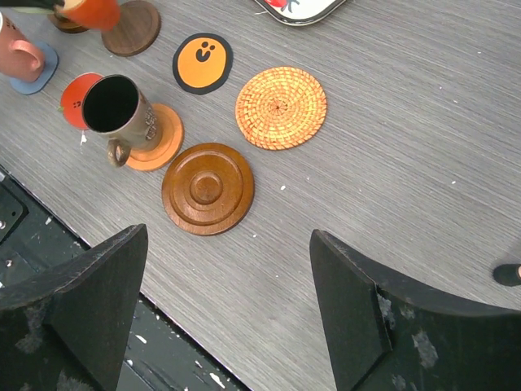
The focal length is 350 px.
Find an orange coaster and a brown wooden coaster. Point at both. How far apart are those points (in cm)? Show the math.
Orange coaster: at (282, 99), depth ≈ 41.6 cm
Brown wooden coaster: at (207, 189), depth ≈ 40.7 cm
Difference in the image plane ≈ 13.7 cm
Depth difference = 41.6 - 40.7 = 0.9 cm
Straight-line distance = √(difference in the image plane² + depth difference²) = √(13.7² + 0.9²) = 13.7 cm
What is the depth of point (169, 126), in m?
0.44
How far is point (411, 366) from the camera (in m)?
0.07
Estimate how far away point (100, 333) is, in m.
0.10
